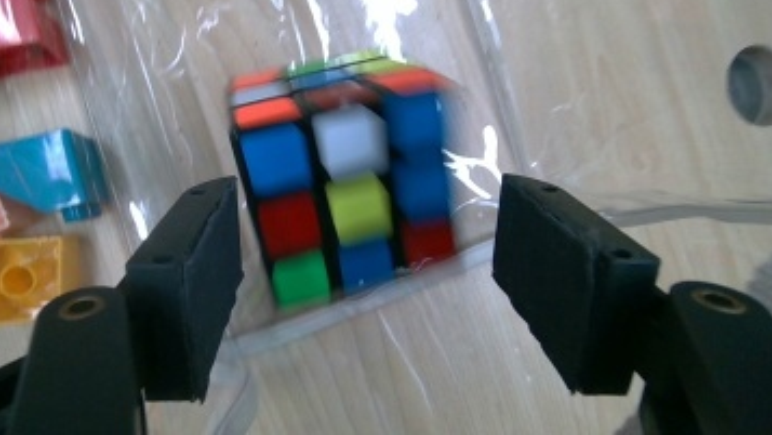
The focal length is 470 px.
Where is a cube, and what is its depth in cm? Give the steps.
Pixel: (22, 269)
Edges: (21, 238), (25, 320)
Apparent span = √((25 - 21)² + (320 - 238)²) = 82 px
True span ≈ 3.2 cm
Distance from the camera = focal length · true span / apparent span = 470 · 3.2 / 82 = 18.3 cm
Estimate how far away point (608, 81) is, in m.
0.260
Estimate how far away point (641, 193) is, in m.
0.262
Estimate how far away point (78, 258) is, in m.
0.200
